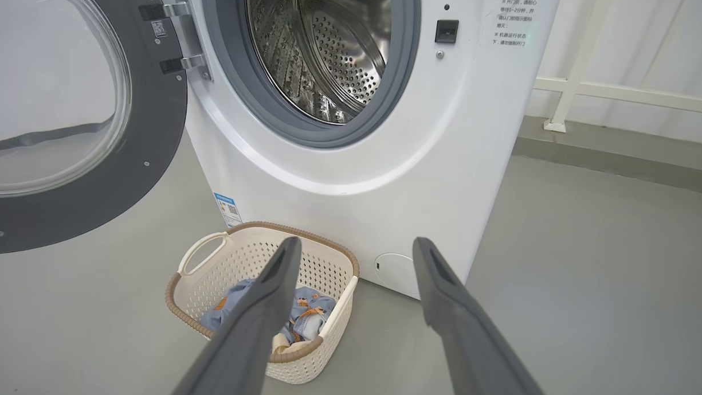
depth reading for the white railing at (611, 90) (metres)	0.852
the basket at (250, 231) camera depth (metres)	0.554
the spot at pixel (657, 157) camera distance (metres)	0.837
